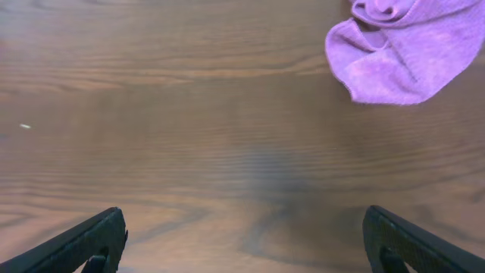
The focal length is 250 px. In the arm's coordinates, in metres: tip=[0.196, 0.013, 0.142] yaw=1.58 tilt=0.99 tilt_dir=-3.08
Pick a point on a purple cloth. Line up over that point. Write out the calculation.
Purple cloth: at (396, 61)
Going straight down, the gripper lands at: (255, 263)
Offset right in the picture: about 0.180 m
Offset up in the picture: about 0.216 m
Picture right, in the arm's axes = (cos(yaw), sin(yaw)) = (cos(1.58), sin(1.58)) = (-0.009, 1.000)
Picture up, in the arm's axes = (-sin(yaw), cos(yaw)) = (-1.000, -0.009)
Move = offset right * picture right + offset up * picture up = 0.180 * (-0.009, 1.000) + 0.216 * (-1.000, -0.009) = (-0.218, 0.178) m
Goal = tip + move = (0.196, 0.013) + (-0.218, 0.178) = (-0.022, 0.191) m
Length of the move = sqrt((-0.218)^2 + 0.178^2) = 0.281 m
Lined up before the move (within 0.02 m)? 0.281 >= 0.02, so no
